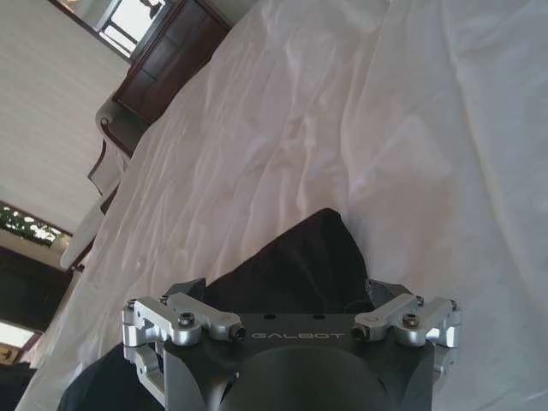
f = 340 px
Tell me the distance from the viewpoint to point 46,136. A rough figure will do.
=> Roughly 354 cm.
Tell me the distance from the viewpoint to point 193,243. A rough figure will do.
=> Roughly 52 cm.
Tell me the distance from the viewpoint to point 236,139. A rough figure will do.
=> Roughly 62 cm.
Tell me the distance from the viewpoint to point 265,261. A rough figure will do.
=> Roughly 34 cm.
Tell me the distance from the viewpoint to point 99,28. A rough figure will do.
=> Roughly 300 cm.
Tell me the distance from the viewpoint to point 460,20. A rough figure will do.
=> Roughly 31 cm.
